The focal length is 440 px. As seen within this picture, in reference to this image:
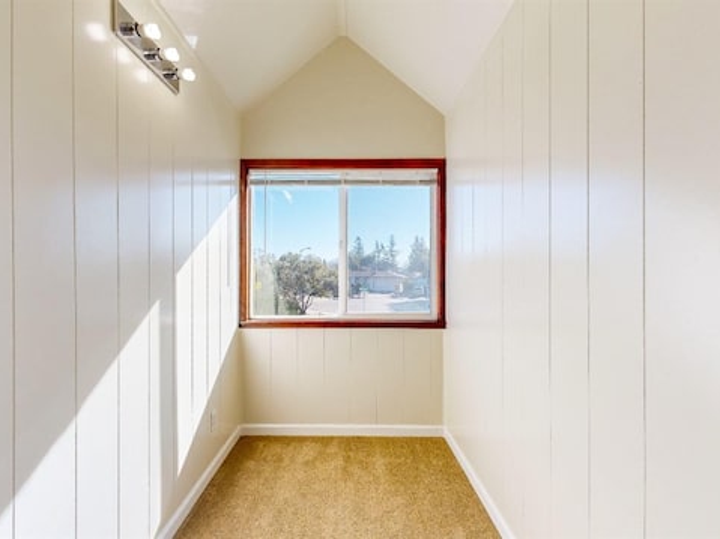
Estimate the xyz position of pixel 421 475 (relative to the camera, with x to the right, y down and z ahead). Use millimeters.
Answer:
(381, 1280, 2724)

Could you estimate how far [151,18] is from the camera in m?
1.83

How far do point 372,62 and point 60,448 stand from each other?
3.17 meters

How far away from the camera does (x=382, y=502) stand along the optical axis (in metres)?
2.39

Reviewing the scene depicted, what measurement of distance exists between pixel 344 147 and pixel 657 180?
260 cm

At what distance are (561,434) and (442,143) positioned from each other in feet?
8.05

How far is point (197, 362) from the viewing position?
240 cm

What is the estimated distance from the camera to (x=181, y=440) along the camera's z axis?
7.09 ft

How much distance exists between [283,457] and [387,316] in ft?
4.26

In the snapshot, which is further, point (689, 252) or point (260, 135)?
point (260, 135)

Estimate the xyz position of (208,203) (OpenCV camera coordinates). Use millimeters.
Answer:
(-910, -396, 2576)

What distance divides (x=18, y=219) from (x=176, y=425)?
4.43ft

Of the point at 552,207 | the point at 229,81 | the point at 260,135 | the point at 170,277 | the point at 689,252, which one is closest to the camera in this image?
the point at 689,252

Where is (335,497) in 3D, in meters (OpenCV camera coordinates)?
(-0.14, 1.27, 2.43)

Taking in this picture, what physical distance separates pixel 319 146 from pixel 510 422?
2.38 metres

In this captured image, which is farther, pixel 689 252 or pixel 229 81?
pixel 229 81

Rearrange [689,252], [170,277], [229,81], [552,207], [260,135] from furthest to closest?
[260,135] → [229,81] → [170,277] → [552,207] → [689,252]

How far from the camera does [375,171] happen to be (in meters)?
3.47

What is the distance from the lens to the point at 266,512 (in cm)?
226

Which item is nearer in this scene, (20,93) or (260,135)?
(20,93)

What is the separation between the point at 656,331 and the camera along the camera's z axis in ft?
3.40

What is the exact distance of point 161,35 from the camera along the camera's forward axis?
6.28 ft

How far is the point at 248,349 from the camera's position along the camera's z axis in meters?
3.35
